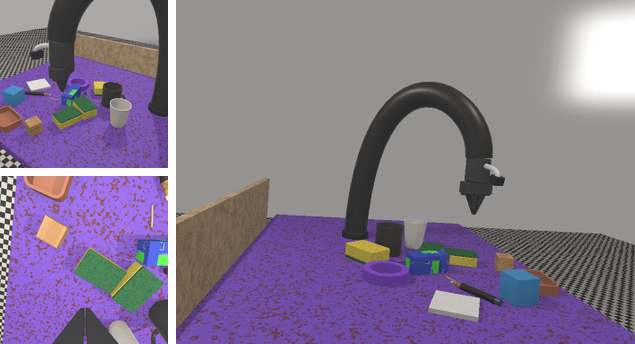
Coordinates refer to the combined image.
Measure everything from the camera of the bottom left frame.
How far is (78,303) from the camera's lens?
274 mm

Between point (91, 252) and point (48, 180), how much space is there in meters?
0.157

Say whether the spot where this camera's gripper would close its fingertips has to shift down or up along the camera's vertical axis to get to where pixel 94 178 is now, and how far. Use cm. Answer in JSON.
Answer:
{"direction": "up", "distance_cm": 20.8}

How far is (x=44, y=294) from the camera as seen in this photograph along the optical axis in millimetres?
269

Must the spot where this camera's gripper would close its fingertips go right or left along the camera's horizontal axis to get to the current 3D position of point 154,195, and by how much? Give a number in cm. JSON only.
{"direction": "right", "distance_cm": 13.6}

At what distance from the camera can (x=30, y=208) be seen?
218 mm

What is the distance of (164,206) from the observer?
213 millimetres

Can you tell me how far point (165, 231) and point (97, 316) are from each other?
255 mm

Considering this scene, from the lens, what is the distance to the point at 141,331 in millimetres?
294

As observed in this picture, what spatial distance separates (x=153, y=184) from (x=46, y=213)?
21.7 centimetres

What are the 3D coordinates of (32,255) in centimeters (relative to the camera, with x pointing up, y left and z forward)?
(1.1, 11.7, 24.3)

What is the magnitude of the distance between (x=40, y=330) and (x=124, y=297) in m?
0.250

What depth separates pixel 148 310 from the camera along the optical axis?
0.905 feet

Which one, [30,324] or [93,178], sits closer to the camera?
[93,178]

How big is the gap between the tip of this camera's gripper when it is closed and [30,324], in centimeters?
26.6

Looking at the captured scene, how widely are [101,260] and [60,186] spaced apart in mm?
162

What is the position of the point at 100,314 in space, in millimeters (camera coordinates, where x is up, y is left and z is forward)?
(-143, -43, 282)

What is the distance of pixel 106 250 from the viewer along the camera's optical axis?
237mm

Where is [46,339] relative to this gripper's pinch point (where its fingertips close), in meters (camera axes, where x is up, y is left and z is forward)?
(-0.176, 0.107, 0.196)

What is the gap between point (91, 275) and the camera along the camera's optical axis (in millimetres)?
218

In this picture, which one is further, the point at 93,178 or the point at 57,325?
the point at 57,325

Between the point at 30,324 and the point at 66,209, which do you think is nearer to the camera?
the point at 66,209

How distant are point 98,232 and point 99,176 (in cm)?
10.2

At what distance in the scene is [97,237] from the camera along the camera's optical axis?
23.1cm

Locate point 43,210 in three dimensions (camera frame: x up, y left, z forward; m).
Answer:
(0.100, 0.084, 0.219)
